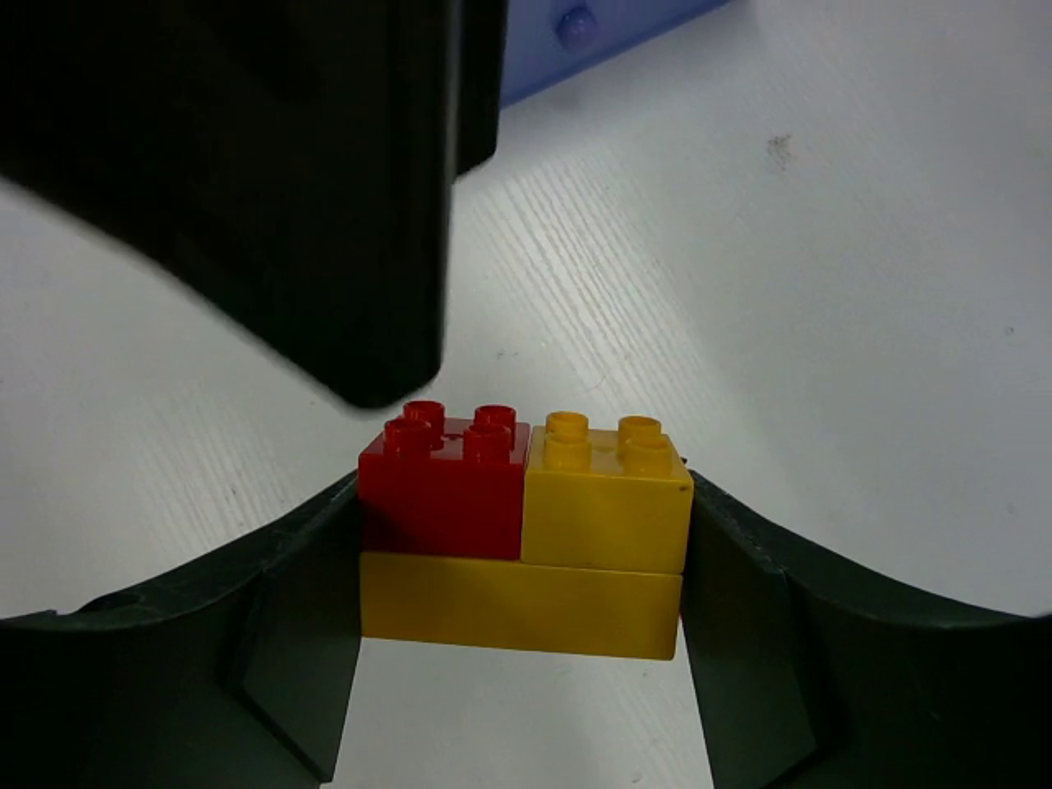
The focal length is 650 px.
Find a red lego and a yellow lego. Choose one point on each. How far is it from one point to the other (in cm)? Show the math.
Red lego: at (439, 480), depth: about 12.4 cm
Yellow lego: at (609, 492), depth: about 12.2 cm
Offset in the image plane: about 3.2 cm
Depth offset = 12.4 - 12.2 = 0.2 cm
Total distance = sqrt(offset in the image plane^2 + depth offset^2) = sqrt(3.2^2 + 0.2^2) = 3.2 cm
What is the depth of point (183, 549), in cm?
29.5
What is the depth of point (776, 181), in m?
0.324
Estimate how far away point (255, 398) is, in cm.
30.8
